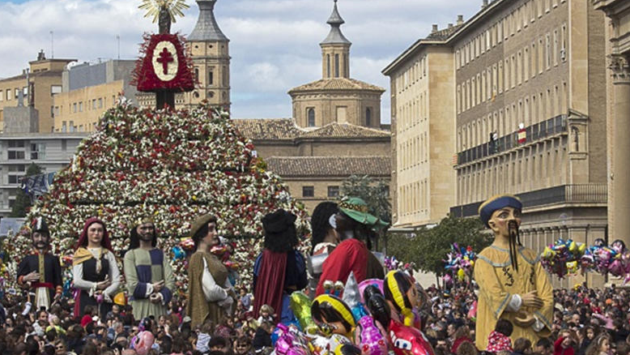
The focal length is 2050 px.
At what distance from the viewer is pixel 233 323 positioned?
21.1 metres

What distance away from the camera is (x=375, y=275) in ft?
50.4

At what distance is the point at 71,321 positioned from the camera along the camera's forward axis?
73.1 feet

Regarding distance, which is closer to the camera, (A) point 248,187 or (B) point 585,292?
(A) point 248,187

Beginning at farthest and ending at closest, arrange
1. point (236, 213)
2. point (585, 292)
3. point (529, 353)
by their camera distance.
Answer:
point (585, 292)
point (236, 213)
point (529, 353)

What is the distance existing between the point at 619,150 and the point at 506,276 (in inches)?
1667

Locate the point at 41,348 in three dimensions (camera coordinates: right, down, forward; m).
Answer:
(-2.40, 1.50, 18.01)

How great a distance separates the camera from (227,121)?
3968 centimetres

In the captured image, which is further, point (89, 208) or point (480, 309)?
point (89, 208)

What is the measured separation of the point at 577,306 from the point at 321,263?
2025 centimetres

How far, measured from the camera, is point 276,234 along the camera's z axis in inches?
746

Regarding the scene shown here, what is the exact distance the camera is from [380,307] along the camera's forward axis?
11818mm

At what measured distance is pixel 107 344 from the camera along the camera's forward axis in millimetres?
17931

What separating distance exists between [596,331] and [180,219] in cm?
1809

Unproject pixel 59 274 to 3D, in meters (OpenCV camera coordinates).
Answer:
(-3.12, 1.18, 25.07)

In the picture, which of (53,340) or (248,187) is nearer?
(53,340)

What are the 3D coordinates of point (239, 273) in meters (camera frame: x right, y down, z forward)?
(-1.35, 1.71, 36.48)

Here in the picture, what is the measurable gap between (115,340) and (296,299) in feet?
28.5

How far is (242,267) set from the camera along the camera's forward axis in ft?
121

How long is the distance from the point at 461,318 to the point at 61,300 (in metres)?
6.79

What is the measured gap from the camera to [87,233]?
2227 centimetres

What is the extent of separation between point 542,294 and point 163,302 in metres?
5.56

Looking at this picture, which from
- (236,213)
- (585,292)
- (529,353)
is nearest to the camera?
(529,353)
